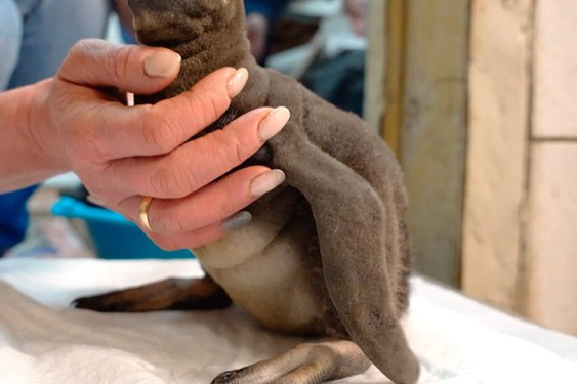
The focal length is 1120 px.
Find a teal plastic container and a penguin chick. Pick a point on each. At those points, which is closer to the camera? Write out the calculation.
Teal plastic container: pixel (114, 232), depth ≈ 88.6 cm
Penguin chick: pixel (292, 227), depth ≈ 56.2 cm
Compare the depths: 56.2 < 88.6
Closer to the camera: penguin chick
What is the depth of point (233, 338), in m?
0.610
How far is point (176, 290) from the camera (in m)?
0.661
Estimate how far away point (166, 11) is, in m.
0.521
